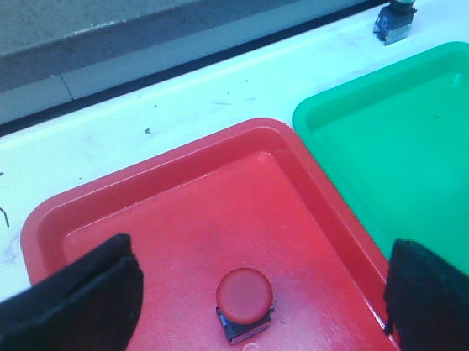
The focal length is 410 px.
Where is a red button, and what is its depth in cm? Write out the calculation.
Position in the image: (244, 290)
Edges: (244, 268), (244, 324)
Size in pixels = 324 - 268 = 56 px
Real size ~ 3.6 cm
Depth = focal length * real size / size in pixels = 410 * 3.6 / 56 = 26.4 cm
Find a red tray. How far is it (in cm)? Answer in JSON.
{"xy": [238, 198], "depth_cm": 40.0}
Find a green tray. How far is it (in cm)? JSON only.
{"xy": [424, 142], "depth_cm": 44.5}
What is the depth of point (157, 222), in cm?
38.3
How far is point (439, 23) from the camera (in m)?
0.551
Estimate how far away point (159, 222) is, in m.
0.383
